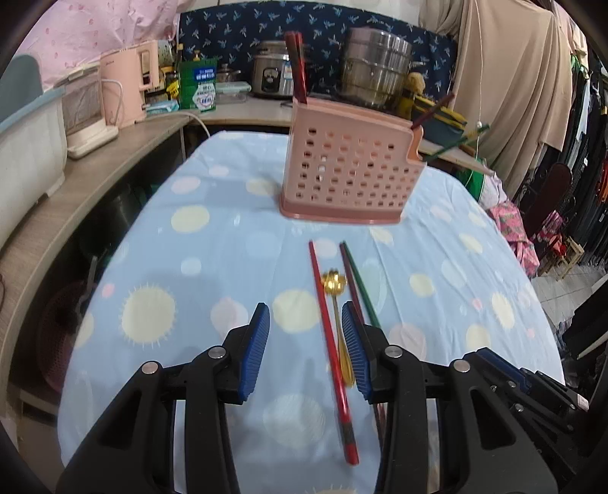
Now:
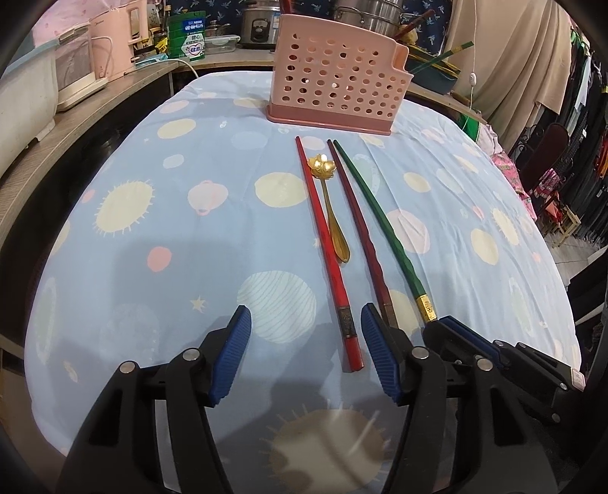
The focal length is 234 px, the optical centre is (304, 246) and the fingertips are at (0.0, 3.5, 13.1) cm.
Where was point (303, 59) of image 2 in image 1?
[318, 156]
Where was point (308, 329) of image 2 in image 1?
[318, 439]
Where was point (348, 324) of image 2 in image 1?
[349, 434]
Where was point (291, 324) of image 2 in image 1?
[305, 436]
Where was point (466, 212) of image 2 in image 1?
[465, 308]
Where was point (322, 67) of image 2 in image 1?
[336, 165]
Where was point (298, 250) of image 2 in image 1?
[311, 373]
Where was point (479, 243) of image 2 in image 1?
[473, 339]
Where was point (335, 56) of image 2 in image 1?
[350, 153]
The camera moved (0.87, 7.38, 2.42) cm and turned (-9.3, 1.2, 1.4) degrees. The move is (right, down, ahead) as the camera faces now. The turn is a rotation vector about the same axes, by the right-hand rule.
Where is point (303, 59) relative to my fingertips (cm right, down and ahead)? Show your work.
Match in image 1: (318, 156)
Lens distortion: too large to triangulate
Estimated depth ~ 20.3 cm
Right of the camera ~ -0.1 cm
Down from the camera ~ -21.3 cm
From the fingertips = (right, down, depth) - fingertips = (-0.1, -21.3, 20.3) - (0.0, 3.5, 13.1) = (-0.1, -24.8, 7.2) cm
Between the fingers? no
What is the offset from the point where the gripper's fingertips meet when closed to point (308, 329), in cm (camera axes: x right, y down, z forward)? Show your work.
Match in image 1: (318, 439)
Lens distortion: too large to triangulate
Estimated depth ~ 13.1 cm
Right of the camera ~ 0.2 cm
Down from the camera ~ 4.8 cm
From the fingertips = (right, down, depth) - fingertips = (0.2, 4.8, 13.1) - (0.0, 3.5, 13.1) = (0.2, 1.3, 0.0) cm
Between the fingers? maybe
